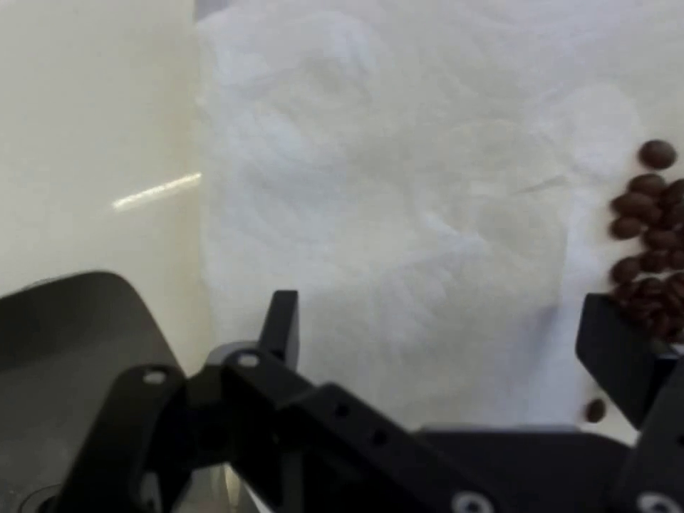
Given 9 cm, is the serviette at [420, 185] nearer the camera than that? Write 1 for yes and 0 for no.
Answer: 0
